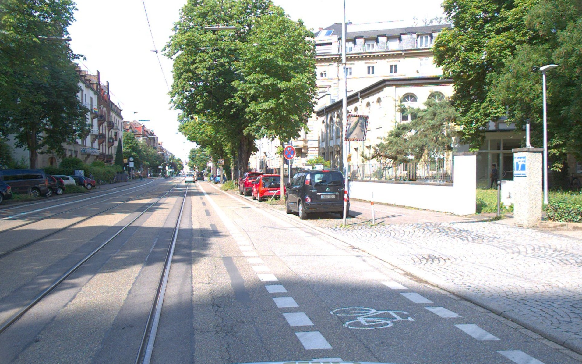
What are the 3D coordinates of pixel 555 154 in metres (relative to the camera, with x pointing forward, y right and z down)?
(22.20, 12.02, -1.18)

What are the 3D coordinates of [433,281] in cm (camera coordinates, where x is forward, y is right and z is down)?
(773, 224, 149)

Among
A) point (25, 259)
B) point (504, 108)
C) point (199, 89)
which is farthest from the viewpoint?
point (199, 89)

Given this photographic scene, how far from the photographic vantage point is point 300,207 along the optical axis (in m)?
17.3

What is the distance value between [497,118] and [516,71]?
1070 cm

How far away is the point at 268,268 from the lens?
27.4 ft

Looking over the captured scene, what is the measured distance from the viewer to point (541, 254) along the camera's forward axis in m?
9.57

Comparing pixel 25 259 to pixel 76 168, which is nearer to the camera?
pixel 25 259

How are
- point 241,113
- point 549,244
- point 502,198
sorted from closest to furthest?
1. point 549,244
2. point 502,198
3. point 241,113

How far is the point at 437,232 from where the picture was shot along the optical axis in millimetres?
12925

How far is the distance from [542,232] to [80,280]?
1062 centimetres

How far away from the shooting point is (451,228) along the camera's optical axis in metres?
13.5

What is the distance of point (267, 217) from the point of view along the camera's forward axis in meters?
18.3

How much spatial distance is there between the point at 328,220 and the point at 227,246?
21.2ft

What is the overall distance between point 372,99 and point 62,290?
36.3 metres

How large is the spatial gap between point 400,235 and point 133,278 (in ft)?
24.3

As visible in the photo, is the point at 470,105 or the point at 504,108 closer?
the point at 504,108

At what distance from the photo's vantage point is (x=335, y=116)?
50879 mm

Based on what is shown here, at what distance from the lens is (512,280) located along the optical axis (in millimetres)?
7657

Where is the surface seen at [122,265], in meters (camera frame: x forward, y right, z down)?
(8.39, -2.85, 1.34)

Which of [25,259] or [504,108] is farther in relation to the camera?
[504,108]

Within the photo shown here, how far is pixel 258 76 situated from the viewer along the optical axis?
25444 mm

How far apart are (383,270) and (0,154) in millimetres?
45462
